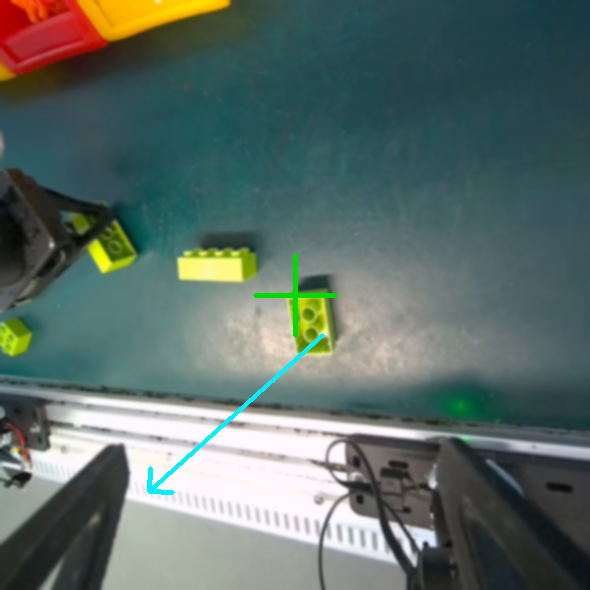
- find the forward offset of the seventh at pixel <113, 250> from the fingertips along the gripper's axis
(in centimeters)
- Still 25.0cm.
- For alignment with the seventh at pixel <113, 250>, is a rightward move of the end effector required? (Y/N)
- N
